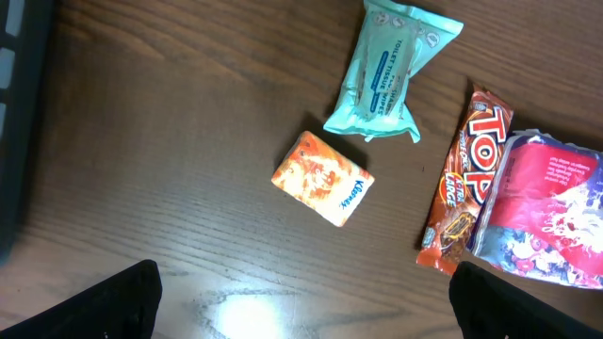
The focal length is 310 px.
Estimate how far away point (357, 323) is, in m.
0.31
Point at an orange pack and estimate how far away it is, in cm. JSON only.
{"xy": [322, 179], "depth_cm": 25.7}
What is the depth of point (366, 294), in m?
0.30
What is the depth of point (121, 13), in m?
0.26
